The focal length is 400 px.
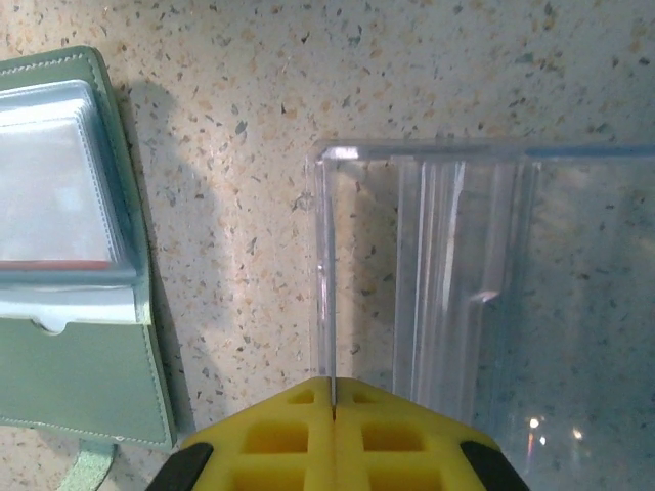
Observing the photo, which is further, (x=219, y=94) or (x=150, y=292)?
(x=150, y=292)

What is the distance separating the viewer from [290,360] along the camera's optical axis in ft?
0.490

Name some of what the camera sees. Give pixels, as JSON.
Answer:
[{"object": "clear plastic case", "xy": [430, 266]}]

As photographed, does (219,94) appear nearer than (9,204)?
Yes

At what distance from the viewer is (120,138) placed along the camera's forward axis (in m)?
0.143

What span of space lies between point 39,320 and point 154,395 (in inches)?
2.48

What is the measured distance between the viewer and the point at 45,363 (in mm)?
176

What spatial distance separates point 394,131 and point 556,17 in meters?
0.049

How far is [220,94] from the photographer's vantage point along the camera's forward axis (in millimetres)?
131

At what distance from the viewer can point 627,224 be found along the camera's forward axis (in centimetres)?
10.8

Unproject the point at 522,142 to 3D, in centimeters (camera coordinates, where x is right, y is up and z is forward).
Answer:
(5.4, 3.0, 11.0)

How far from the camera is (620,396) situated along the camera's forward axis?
0.391ft

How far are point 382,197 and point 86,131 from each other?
102 mm

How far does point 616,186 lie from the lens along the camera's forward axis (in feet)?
0.349

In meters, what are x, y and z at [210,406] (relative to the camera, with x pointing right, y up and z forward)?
(-0.049, -0.066, 0.166)

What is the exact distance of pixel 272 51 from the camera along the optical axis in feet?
0.405

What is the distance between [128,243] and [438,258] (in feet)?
0.368

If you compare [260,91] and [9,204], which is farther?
[9,204]
